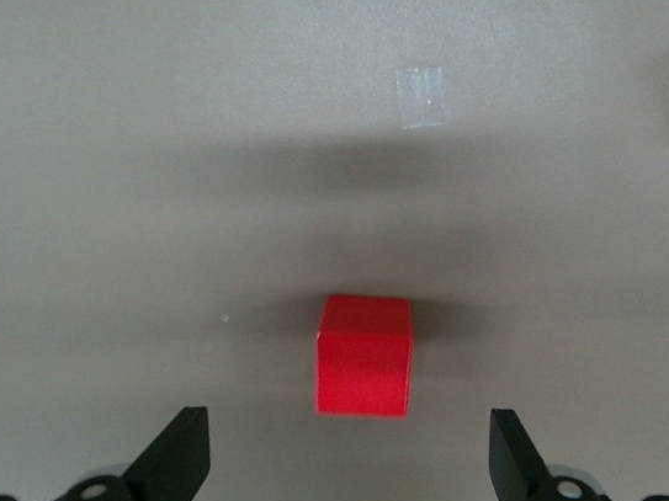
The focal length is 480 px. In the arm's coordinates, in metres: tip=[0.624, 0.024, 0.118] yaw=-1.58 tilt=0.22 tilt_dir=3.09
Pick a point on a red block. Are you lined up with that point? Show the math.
Red block: pixel (365, 339)
Where the gripper would land: (364, 283)
Offset right in the picture ~ 0.002 m
Offset up in the picture ~ -0.011 m
Picture right, in the arm's axes = (cos(yaw), sin(yaw)) = (cos(-1.58), sin(-1.58)) = (-0.009, -1.000)
Picture up, in the arm's axes = (-sin(yaw), cos(yaw)) = (1.000, -0.009)
Move = offset right * picture right + offset up * picture up = 0.002 * (-0.009, -1.000) + (-0.011) * (1.000, -0.009) = (-0.011, -0.002) m
Goal = tip + move = (0.624, 0.024) + (-0.011, -0.002) = (0.613, 0.022) m
Length of the move = sqrt((-0.011)**2 + (-0.002)**2) = 0.011 m
Lined up (within 0.02 m)? 0.011 < 0.02, so yes
